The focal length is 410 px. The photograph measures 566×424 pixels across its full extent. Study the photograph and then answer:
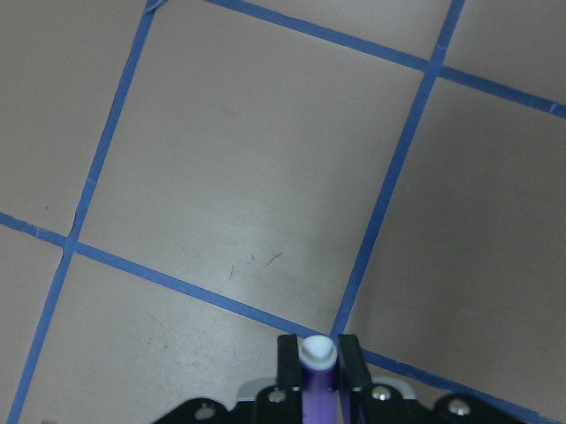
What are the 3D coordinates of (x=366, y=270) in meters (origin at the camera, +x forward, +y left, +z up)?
(0.340, -0.067, -0.047)

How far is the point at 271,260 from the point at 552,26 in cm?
29.3

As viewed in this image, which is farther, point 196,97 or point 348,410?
point 196,97

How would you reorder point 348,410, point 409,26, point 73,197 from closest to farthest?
point 348,410 → point 409,26 → point 73,197

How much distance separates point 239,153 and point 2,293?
246 mm

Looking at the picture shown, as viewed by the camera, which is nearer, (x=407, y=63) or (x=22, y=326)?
(x=407, y=63)

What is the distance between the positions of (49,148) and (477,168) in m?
0.362

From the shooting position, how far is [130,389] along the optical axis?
35.6 centimetres

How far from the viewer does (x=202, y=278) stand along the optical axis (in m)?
0.350

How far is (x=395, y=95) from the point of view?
0.335 meters

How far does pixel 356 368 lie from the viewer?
127 mm

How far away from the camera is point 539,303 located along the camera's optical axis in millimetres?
331

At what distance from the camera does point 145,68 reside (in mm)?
350

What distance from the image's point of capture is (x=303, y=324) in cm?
34.5

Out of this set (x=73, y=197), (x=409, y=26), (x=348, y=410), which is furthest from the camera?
(x=73, y=197)

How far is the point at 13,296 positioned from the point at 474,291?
0.396 metres

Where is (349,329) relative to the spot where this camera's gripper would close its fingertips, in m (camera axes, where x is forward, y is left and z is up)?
(0.182, -0.041, -0.040)

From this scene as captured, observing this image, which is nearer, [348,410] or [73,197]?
[348,410]

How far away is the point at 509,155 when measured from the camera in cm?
33.0

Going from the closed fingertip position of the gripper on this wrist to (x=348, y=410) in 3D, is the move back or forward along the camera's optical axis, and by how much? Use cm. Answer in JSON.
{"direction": "back", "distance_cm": 5.4}

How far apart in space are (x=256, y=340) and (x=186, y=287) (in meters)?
0.075

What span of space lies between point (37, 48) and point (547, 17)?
42.6 centimetres

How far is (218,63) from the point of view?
1.132 ft

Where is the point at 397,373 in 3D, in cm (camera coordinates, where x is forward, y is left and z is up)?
(34.0, -9.3, -13.3)

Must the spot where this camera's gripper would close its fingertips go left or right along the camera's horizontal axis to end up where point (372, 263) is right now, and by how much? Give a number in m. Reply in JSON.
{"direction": "right", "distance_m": 0.060}

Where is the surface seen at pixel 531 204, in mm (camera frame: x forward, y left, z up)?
(329, -198, 7)

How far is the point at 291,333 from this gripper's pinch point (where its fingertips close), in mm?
190
